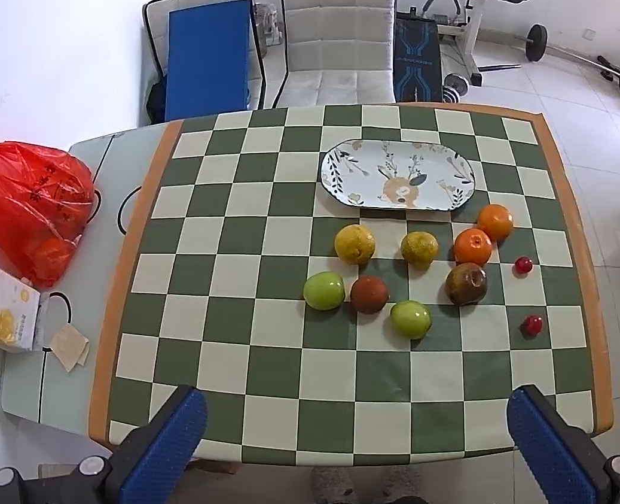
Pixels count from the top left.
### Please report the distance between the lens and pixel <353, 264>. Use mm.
about 578mm

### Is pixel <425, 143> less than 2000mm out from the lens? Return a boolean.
true

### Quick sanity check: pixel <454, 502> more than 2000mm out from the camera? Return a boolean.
false

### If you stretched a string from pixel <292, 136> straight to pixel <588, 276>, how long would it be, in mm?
about 635mm

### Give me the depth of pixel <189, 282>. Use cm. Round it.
about 59cm

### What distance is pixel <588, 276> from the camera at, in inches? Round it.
about 21in

